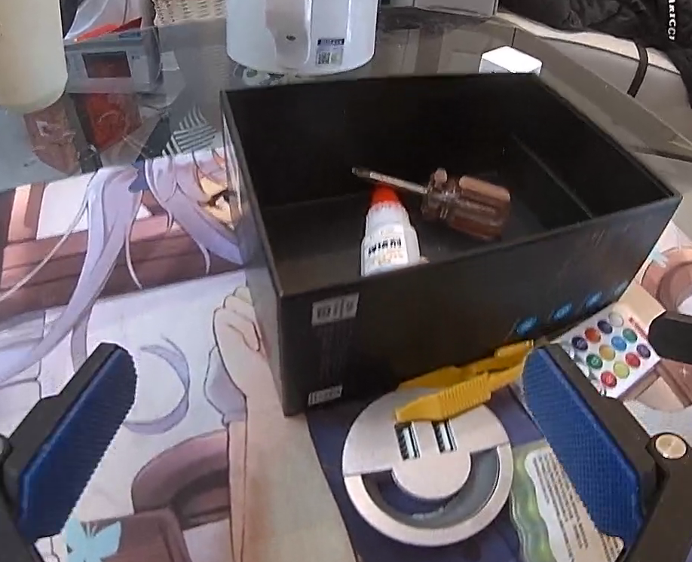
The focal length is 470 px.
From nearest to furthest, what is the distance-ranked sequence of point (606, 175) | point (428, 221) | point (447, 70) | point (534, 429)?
point (534, 429) → point (606, 175) → point (428, 221) → point (447, 70)

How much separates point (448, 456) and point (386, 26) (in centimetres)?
48.1

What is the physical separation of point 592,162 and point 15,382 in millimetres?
288

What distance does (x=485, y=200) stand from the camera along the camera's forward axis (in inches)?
8.82

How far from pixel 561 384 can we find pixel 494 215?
5.73 inches

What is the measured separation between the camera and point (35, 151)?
0.868 feet

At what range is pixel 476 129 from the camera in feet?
0.800

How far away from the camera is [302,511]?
0.475 ft

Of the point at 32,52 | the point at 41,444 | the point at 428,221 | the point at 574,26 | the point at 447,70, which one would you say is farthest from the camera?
the point at 574,26

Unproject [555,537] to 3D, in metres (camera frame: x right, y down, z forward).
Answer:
(0.068, 0.087, 0.125)

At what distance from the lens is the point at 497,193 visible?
224 millimetres

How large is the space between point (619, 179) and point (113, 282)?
0.246 m

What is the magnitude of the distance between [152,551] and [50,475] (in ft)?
0.272

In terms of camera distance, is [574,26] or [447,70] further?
[574,26]

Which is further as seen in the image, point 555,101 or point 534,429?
point 555,101

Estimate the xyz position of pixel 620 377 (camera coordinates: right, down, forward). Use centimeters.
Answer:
(12.2, 4.7, 17.9)

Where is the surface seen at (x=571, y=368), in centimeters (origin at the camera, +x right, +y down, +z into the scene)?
(5.2, 2.2, 9.8)

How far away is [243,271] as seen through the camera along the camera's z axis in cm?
21.3

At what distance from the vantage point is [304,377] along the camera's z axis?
0.479 feet

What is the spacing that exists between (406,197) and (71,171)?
0.210m

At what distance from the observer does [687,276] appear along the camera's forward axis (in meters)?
0.233

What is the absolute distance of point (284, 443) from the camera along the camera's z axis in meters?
0.161
